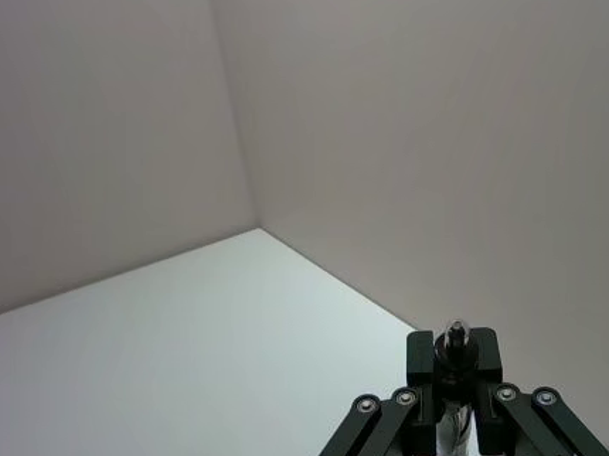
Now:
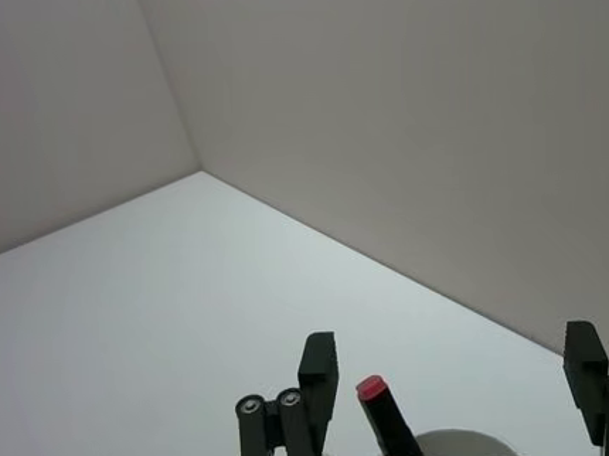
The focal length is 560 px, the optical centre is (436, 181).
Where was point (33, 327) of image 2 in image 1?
[105, 360]
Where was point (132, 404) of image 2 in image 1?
[194, 441]
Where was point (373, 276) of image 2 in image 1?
hidden
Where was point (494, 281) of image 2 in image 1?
[532, 357]
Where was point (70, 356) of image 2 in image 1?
[138, 390]
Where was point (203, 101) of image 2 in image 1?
[271, 164]
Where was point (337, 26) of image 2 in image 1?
[409, 118]
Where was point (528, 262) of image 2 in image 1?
[566, 343]
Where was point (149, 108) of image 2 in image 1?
[221, 166]
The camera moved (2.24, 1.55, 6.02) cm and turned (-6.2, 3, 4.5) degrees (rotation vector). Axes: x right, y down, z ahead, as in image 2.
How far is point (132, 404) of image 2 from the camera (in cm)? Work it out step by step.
Same point in image 1: (194, 441)
Lens distortion: small
Corrected for the turn = (194, 441) rotated by (6.2, -3, -4.5) degrees = (189, 394)
Parallax in x = 189 - 132 = 57 px
Pixels from centre = 189 - 436 = -247 px
Depth = (focal length * move right - pixels from centre * move ahead) / parallax = (560 * 2.24 - (-247) * 6.02) / 57 = (1254.4 - (-1486.94)) / 57 = 2741.34 / 57 = 48.1 cm
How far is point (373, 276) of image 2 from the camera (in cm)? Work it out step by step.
Same point in image 1: hidden, so can't triangulate
Depth: about 57.5 cm
